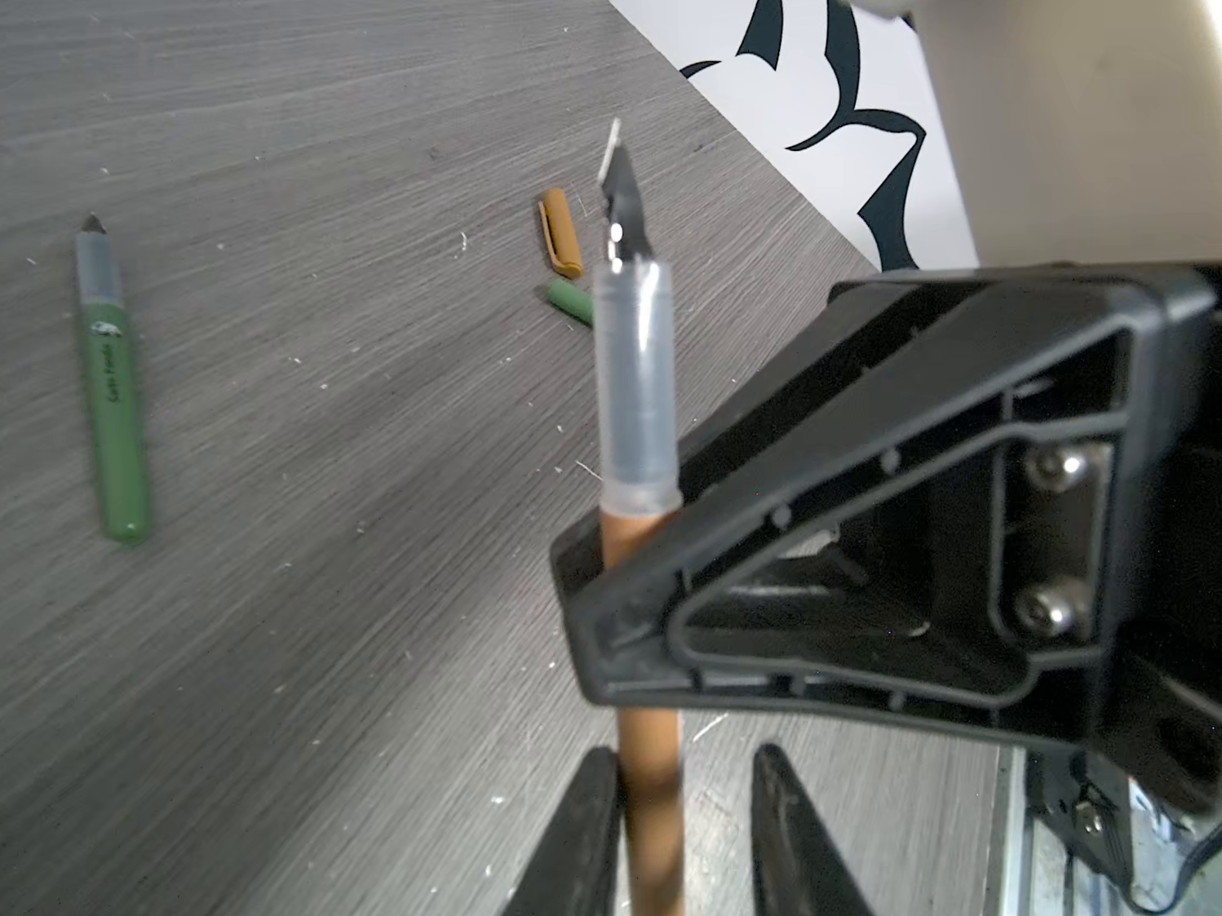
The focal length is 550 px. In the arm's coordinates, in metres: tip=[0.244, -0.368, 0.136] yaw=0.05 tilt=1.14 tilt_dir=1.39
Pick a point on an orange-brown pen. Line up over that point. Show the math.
Orange-brown pen: at (648, 815)
Going straight down, the gripper lands at: (513, 830)
Offset right in the picture ≈ -0.007 m (as if seen from straight overhead; perspective puts the point's pixel right of the landing spot)
Offset up in the picture ≈ -0.007 m (as if seen from straight overhead; perspective puts the point's pixel above the landing spot)
Picture right, in the arm's axes = (cos(yaw), sin(yaw)) = (cos(0.05), sin(0.05)) = (0.999, 0.050)
Picture up, in the arm's axes = (-sin(yaw), cos(yaw)) = (-0.050, 0.999)
Move = offset right × picture right + offset up × picture up = -0.007 × (0.999, 0.050) + (-0.007) × (-0.050, 0.999) = (-0.007, -0.007) m
New position = tip + move = (0.244, -0.368) + (-0.007, -0.007) = (0.237, -0.375) m
Distance to move = √((-0.007)² + (-0.007)²) = 0.010 m
Lined up to begin with (within 0.02 m)? 0.010 < 0.02, so yes
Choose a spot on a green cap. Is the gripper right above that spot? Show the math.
Green cap: at (573, 304)
Going straight down, the gripper lands at: (513, 830)
Offset right in the picture ≈ -0.010 m (as if seen from straight overhead; perspective puts the point's pixel right of the landing spot)
Offset up in the picture ≈ 0.229 m
Picture right, in the arm's axes = (cos(yaw), sin(yaw)) = (cos(0.05), sin(0.05)) = (0.999, 0.050)
Picture up, in the arm's axes = (-sin(yaw), cos(yaw)) = (-0.050, 0.999)
Move = offset right × picture right + offset up × picture up = -0.010 × (0.999, 0.050) + 0.229 × (-0.050, 0.999) = (-0.021, 0.228) m
New position = tip + move = (0.244, -0.368) + (-0.021, 0.228) = (0.223, -0.140) m
Distance to move = √((-0.021)² + 0.228²) = 0.229 m
Lined up (within 0.02 m)? 0.229 ≥ 0.02, so no
